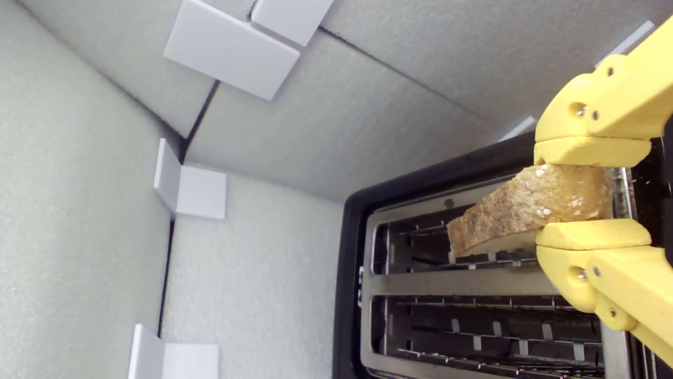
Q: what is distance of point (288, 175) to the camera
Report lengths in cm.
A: Roughly 55.2 centimeters
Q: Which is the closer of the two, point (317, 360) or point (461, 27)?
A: Point (461, 27)
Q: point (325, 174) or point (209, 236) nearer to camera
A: Point (209, 236)
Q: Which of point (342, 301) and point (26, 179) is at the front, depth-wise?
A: Point (26, 179)
